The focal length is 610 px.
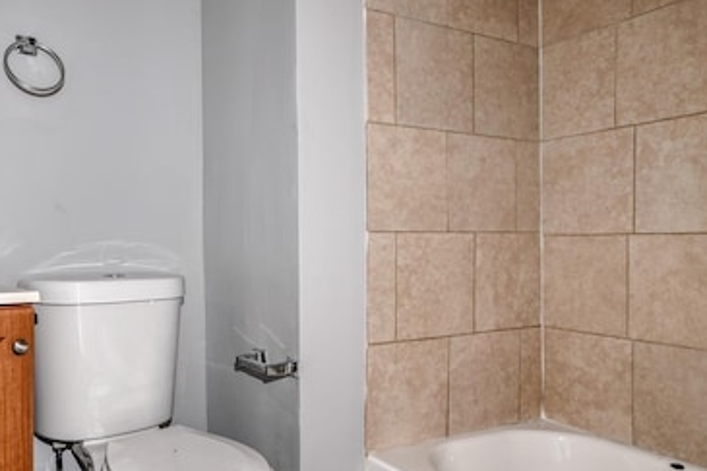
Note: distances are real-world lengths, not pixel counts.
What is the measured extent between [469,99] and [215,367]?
1.17 metres

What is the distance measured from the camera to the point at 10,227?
1.54m

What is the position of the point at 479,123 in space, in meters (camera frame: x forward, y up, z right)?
(2.00, 0.35, 0.39)

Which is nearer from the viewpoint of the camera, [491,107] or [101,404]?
[101,404]

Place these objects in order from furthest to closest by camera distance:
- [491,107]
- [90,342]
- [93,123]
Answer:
[491,107] > [93,123] > [90,342]

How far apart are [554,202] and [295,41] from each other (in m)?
1.05

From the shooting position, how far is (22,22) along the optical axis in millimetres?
1583

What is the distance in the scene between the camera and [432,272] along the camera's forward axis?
6.14 ft

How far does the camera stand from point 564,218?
2105 mm

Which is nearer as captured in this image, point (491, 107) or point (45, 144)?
point (45, 144)

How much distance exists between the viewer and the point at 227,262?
1.85m

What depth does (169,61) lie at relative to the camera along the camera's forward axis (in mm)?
1899

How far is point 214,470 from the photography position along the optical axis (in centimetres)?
127

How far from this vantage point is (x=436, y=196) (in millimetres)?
1883

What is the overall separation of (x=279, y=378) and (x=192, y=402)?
18.2 inches

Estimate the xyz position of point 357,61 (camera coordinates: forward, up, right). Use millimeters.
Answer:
(1717, 482, 3)

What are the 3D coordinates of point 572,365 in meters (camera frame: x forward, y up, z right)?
(2.08, -0.43, 0.70)

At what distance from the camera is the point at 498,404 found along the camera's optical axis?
205 centimetres

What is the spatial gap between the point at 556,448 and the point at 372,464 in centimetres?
62

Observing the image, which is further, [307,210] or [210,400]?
[210,400]

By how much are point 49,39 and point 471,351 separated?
157cm

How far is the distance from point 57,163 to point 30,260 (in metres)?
0.29

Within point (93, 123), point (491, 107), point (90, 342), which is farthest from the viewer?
point (491, 107)
